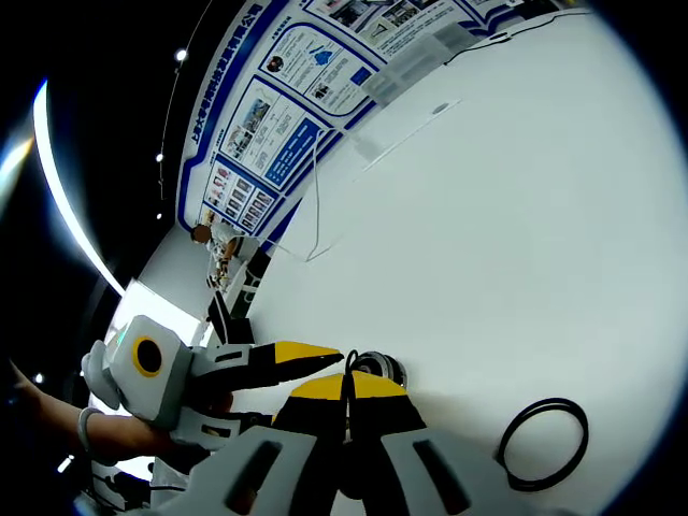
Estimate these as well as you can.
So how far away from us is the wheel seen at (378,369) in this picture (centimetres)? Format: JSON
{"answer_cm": 13}
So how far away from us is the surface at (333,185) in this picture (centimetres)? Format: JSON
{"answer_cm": 62}
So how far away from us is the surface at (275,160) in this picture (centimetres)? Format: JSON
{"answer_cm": 236}
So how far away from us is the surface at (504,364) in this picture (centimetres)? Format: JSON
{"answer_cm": 9}
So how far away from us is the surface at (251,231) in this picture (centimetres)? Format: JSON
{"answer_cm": 347}
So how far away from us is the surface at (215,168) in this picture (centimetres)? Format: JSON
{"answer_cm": 252}
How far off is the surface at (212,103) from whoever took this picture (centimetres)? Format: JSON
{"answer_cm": 174}
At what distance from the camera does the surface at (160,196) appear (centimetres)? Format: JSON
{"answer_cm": 289}
